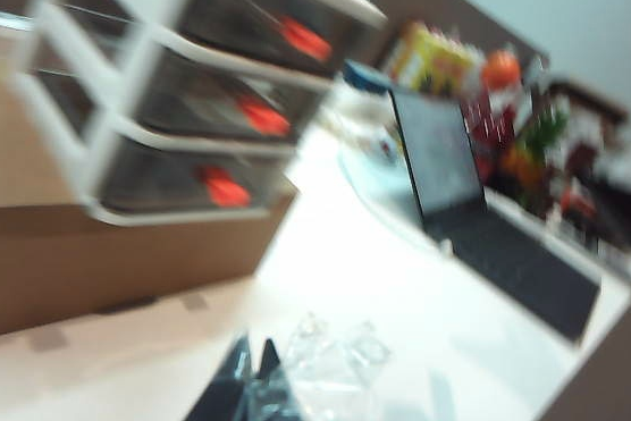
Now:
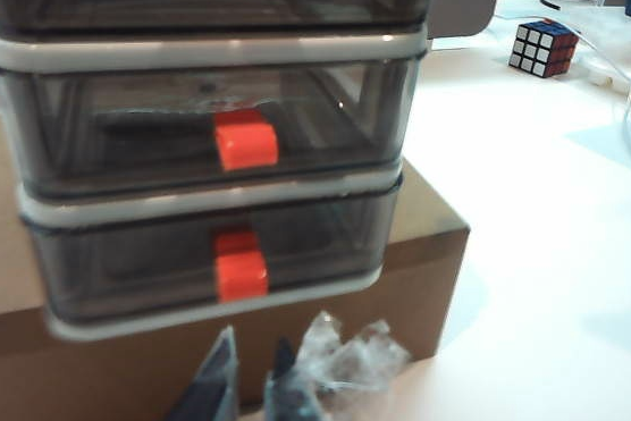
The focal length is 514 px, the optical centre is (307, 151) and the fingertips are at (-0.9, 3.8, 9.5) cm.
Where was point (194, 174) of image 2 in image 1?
[223, 131]
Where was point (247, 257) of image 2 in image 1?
[228, 184]
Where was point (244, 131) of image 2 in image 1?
[262, 112]
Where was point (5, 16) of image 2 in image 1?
[195, 30]
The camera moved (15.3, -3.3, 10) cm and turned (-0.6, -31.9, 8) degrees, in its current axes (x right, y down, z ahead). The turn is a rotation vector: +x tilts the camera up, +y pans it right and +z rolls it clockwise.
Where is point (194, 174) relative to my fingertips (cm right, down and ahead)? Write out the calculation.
Same point in image 1: (223, 131)
Lens distortion: small
Without the rotation = (223, 131) rotated by (0.6, 31.9, -8) degrees = (517, 115)
Disparity in x = 517 − 194 = 323 px
Pixels from centre = 517 − 307 = 210 px
Depth = (focal length × move right − pixels from centre × move ahead) ÷ disparity = (514 × 15.3 − 210 × 10) ÷ 323 = (7864.2 − 2100) ÷ 323 = 5764.2 ÷ 323 = 17.8 cm
Right of the camera = (x − centre x) × depth ÷ focal length = (194 − 307) × 17.8 ÷ 514 = -3.9 cm
Down from the camera = (y − centre y) × depth ÷ focal length = (174 − 151) × 17.8 ÷ 514 = 0.8 cm
From the fingertips = (right, down, depth) − fingertips = (-3.9, 0.8, 17.8) − (-0.9, 3.8, 9.5) = (-3.0, -3.0, 8.3) cm
Between the fingers? no
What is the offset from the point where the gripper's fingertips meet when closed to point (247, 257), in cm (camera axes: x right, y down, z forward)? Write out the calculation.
Same point in image 1: (228, 184)
Lens distortion: small
Without the rotation = (228, 184) rotated by (0.6, 31.9, -8) degrees = (532, 171)
Disparity in x = 532 − 247 = 285 px
Pixels from centre = 532 − 307 = 225 px
Depth = (focal length × move right − pixels from centre × move ahead) ÷ disparity = (514 × 15.3 − 225 × 10) ÷ 285 = (7864.2 − 2250) ÷ 285 = 5614.2 ÷ 285 = 19.7 cm
Right of the camera = (x − centre x) × depth ÷ focal length = (247 − 307) × 19.7 ÷ 514 = -2.3 cm
Down from the camera = (y − centre y) × depth ÷ focal length = (257 − 151) × 19.7 ÷ 514 = 4.1 cm
From the fingertips = (right, down, depth) − fingertips = (-2.3, 4.1, 19.7) − (-0.9, 3.8, 9.5) = (-1.4, 0.3, 10.2) cm
Between the fingers? no
